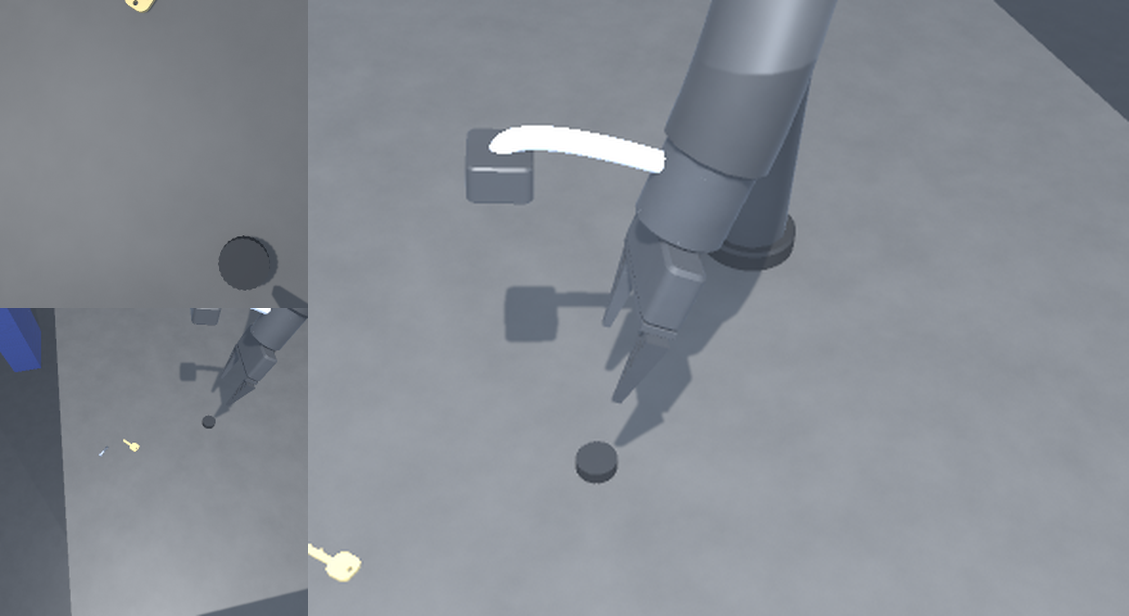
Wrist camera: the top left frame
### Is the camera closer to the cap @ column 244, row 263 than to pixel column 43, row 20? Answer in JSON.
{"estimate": true}

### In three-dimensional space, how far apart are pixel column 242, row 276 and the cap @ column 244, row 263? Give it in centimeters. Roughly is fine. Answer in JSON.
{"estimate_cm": 1}

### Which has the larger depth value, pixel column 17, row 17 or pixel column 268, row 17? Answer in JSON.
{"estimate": "pixel column 17, row 17"}

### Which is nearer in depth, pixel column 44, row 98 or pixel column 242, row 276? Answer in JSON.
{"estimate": "pixel column 242, row 276"}

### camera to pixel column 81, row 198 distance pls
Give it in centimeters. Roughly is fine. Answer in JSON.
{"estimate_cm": 29}

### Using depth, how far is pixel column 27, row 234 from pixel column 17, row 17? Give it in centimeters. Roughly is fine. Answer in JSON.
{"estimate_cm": 16}

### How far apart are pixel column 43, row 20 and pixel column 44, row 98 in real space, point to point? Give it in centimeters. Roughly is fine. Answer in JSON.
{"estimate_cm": 6}

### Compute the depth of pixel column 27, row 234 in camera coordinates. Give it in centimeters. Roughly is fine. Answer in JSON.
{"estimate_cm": 30}

